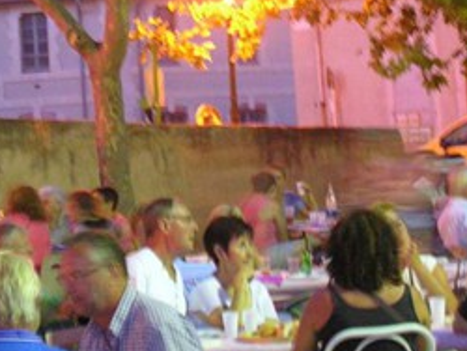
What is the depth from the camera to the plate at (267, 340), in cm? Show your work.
Edge pixels: (236, 340), (291, 340)
Actual size across the view ≈ 25.0 cm
Size in pixels = 291 - 236 = 55 px
Focal length ≈ 1530 px
Distance from the camera = focal length · actual size / size in pixels = 1530 · 25.0 / 55 = 695.5 cm
